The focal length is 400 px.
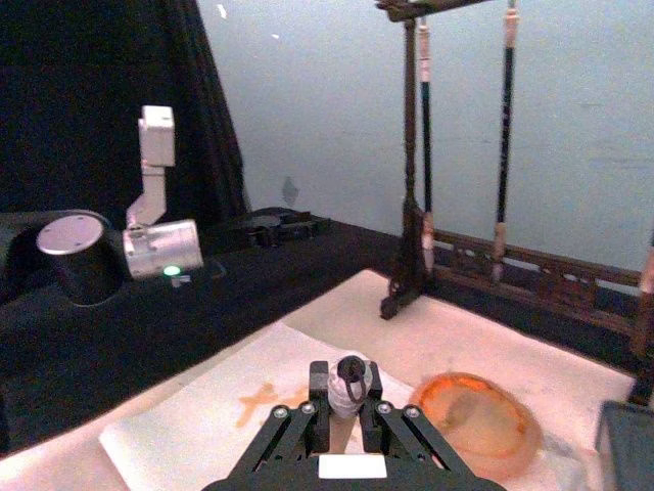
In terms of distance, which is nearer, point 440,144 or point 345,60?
point 440,144

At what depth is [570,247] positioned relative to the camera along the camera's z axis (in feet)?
1.697

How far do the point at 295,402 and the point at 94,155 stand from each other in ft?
2.624

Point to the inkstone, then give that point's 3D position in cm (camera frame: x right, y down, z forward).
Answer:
(477, 419), at (12.6, 14.3, 32.8)

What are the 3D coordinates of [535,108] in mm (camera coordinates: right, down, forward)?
(260, -169, 491)

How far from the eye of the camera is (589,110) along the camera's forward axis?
1.477 ft

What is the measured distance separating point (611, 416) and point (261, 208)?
91.5 centimetres

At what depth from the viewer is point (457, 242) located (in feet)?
1.454

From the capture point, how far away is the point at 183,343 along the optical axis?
509 millimetres

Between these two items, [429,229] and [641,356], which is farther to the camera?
[429,229]

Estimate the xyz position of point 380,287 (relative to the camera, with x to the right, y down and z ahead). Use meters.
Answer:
(0.079, 0.059, 0.570)

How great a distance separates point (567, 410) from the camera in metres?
0.342

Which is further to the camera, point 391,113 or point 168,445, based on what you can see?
point 391,113

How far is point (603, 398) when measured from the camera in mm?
348

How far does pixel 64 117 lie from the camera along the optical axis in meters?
0.856

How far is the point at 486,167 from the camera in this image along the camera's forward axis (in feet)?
1.855

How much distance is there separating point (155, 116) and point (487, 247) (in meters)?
0.339

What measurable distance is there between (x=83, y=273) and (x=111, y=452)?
16.8cm
